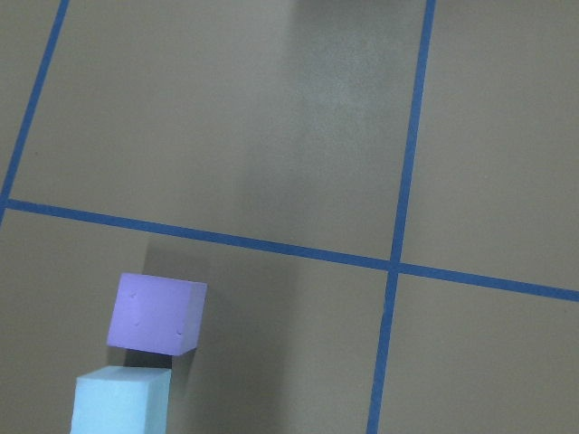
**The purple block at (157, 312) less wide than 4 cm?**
No

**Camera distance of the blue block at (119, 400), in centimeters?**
33.0 cm

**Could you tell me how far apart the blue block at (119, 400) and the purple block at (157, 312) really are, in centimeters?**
7.3 cm

